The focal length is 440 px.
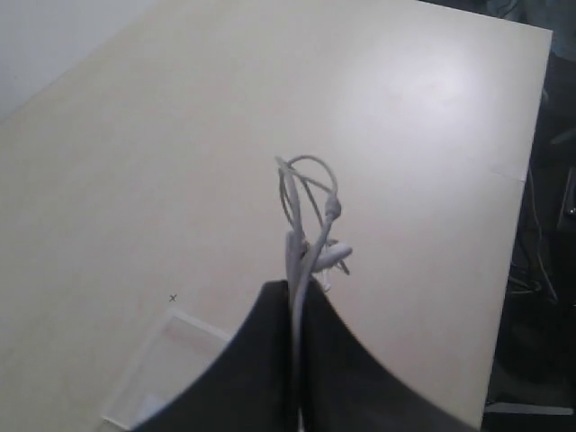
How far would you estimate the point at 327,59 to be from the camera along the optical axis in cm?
74.0

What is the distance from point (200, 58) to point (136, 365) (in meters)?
0.50

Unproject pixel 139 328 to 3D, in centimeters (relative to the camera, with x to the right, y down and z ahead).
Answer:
(-14.8, 13.4, 44.8)

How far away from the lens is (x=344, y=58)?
742 millimetres

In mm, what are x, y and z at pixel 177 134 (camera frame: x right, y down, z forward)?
(-153, -87, 627)

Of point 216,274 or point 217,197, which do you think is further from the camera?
point 217,197

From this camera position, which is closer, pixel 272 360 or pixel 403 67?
pixel 272 360

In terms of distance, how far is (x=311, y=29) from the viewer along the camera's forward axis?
2.626 ft

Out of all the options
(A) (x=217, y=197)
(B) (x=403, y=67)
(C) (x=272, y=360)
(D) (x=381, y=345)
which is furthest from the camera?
(B) (x=403, y=67)

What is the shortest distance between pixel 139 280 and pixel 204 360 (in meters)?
0.12

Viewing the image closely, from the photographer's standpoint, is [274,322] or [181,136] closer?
[274,322]

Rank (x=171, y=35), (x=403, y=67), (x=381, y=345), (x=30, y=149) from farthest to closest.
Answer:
(x=171, y=35) > (x=403, y=67) > (x=30, y=149) > (x=381, y=345)

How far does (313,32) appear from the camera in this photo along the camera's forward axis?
0.79 meters

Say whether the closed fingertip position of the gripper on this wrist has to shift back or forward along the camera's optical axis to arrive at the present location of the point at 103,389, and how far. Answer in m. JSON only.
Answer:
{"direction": "forward", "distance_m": 0.292}

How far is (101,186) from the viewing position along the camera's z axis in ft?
1.86

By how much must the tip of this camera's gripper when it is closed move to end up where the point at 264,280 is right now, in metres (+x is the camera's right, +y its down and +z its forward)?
(-0.026, 0.060, 0.362)

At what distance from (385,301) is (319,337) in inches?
15.84

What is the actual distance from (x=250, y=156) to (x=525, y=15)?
5.911 ft

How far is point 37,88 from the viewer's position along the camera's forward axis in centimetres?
68.2

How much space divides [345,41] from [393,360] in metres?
0.55

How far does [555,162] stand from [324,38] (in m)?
1.18

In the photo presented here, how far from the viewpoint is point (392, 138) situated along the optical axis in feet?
2.04

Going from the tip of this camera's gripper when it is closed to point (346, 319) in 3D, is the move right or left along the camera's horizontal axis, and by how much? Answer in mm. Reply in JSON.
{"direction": "right", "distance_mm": 59}

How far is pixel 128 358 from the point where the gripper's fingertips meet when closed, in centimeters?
36.8

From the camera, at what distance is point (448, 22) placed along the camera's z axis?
811 mm

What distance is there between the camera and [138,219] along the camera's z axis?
0.53 meters

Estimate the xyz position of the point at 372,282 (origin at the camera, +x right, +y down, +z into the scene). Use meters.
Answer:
(0.093, 0.093, 0.481)
